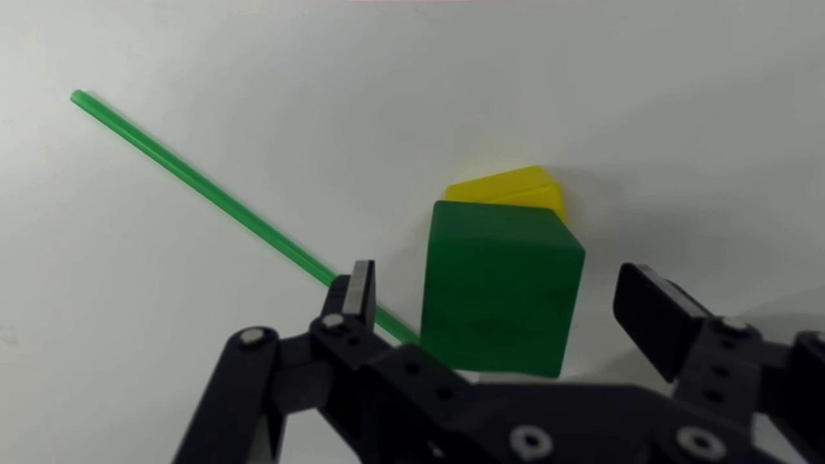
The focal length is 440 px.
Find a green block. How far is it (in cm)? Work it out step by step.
Pixel: (503, 303)
Edges: (424, 282), (576, 296)
Span in the image = sqrt((576 - 424)**2 + (296 - 282)**2) = 153 px
True span ~ 5.0 cm
Distance = focal length * true span / span in the image = 440 * 5.0 / 153 = 14.4 cm
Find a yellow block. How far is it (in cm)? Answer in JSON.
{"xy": [505, 184], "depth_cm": 20.6}
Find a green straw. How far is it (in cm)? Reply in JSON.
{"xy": [251, 223], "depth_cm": 24.9}
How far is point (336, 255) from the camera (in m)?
0.25
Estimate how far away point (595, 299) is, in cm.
24.5
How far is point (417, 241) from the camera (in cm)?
24.5
